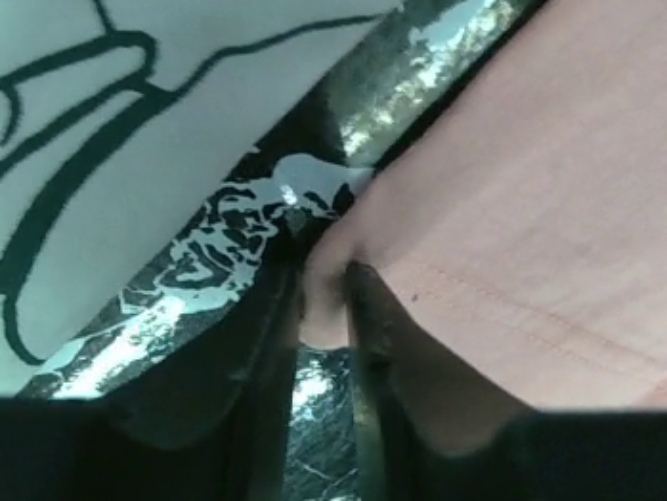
- Tell me the distance from the viewpoint to the spot at pixel (335,109). (in inches) A rough figure will do.
- 5 inches or so.
- Measure how far the spot at pixel (253,104) and the spot at pixel (427,178) are from each other. (in inches) A rough figure will do.
- Estimated: 2 inches.
- What's the camera depth reading for the spot at pixel (536,352)? (in inches) A rough figure will do.
- 7 inches or so.
- hey which is further back, the spot at pixel (427,178) or the spot at pixel (253,104)
- The spot at pixel (427,178).
- Between the spot at pixel (207,125) and the spot at pixel (536,352), how far is it? (in inches) A rough figure will do.
- I get 4 inches.
- From the viewpoint of this shot, is the spot at pixel (207,125) under 2.7 inches away? (Y/N)
- N.
- How much distance separates the camera from the spot at pixel (432,280)? (in inches) A rough figure will do.
- About 6 inches from the camera.
